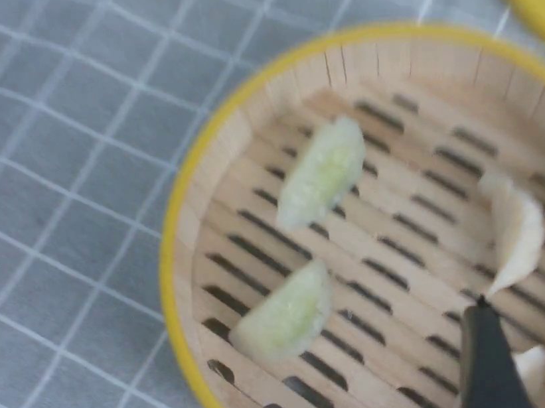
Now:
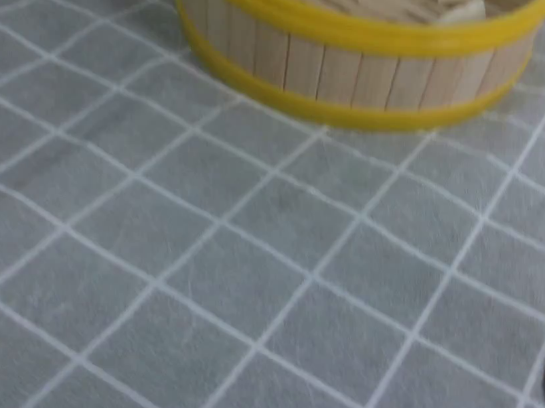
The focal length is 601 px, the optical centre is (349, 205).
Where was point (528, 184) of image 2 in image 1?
out of view
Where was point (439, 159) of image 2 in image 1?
out of view
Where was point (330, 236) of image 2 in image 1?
out of view
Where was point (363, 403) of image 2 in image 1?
out of view
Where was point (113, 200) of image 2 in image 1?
out of view
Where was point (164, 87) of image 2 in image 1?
out of view
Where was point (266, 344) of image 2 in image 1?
out of view
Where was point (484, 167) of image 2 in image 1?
out of view
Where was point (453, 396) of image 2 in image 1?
out of view
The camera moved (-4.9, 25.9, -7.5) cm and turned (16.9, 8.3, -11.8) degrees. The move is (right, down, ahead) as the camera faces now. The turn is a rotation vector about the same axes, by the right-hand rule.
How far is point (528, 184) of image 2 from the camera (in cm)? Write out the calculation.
Match in image 1: out of view, so can't triangulate
Depth by eye ≈ 30.9 cm
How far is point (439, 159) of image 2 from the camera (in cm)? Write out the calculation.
Match in image 1: out of view, so can't triangulate
Depth by eye ≈ 30.9 cm
